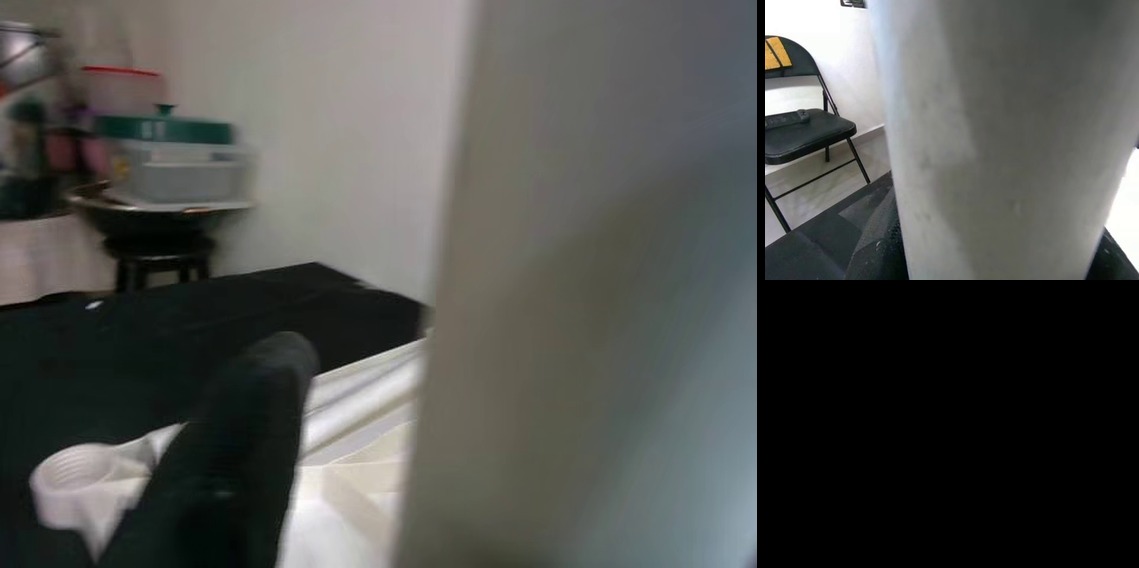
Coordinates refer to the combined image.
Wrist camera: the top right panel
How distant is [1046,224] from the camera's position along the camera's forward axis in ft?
0.178

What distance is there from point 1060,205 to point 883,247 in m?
0.045

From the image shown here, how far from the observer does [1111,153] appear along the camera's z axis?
0.052 m

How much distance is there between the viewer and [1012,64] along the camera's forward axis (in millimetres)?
43

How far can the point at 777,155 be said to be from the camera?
2.604 feet

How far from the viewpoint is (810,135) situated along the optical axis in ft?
2.982

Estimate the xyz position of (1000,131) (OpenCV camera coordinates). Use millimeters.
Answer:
(10, -1, 47)

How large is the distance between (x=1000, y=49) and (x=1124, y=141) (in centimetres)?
3.5

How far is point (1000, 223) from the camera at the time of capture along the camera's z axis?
0.177 ft

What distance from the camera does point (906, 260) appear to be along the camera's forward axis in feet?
0.215

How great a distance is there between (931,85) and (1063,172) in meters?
0.033

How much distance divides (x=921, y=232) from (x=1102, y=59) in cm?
5.4

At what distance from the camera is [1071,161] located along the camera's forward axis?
0.161 feet

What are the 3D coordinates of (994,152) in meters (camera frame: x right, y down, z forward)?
(0.009, 0.003, 0.048)

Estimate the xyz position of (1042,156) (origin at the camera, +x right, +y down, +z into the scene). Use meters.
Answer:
(0.019, 0.004, 0.048)

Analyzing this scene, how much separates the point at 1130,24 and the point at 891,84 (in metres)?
0.046

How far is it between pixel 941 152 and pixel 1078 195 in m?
0.032

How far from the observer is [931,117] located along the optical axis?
0.048 meters
